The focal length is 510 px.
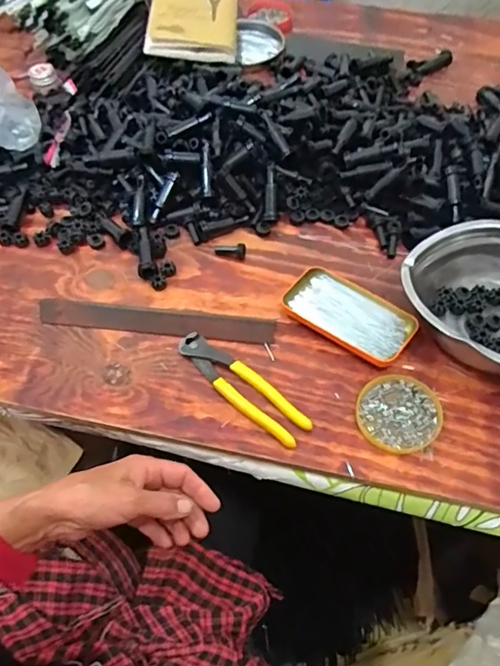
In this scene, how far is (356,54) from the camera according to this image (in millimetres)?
867

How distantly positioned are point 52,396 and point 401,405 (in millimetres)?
366

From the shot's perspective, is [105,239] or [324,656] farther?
[324,656]

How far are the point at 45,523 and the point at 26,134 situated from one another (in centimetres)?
58.9

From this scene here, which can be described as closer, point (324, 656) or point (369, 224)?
point (369, 224)

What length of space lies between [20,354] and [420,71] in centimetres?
76.1

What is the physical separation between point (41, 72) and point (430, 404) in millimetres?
799

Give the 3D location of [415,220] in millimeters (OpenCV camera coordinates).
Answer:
(208, -133, 668)

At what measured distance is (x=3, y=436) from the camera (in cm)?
85.0

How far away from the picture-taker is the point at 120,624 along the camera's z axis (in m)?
0.520

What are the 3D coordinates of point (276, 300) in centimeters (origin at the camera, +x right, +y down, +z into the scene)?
(3.1, -3.2, 61.1)

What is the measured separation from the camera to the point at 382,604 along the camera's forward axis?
3.403 ft

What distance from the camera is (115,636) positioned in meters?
0.513

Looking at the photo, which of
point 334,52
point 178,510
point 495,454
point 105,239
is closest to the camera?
point 178,510

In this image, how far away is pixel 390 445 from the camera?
0.500 meters

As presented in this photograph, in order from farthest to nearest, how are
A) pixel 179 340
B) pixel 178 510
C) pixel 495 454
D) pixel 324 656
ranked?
pixel 324 656 > pixel 179 340 > pixel 495 454 > pixel 178 510

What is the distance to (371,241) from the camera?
67.4 cm

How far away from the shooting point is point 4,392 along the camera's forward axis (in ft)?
1.791

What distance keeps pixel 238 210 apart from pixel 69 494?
0.418m

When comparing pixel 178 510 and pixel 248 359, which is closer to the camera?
pixel 178 510

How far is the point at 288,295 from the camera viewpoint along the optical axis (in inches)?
23.78

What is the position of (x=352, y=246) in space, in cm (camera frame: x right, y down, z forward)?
(13.0, -10.2, 66.9)

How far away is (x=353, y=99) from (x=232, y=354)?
1.458 ft
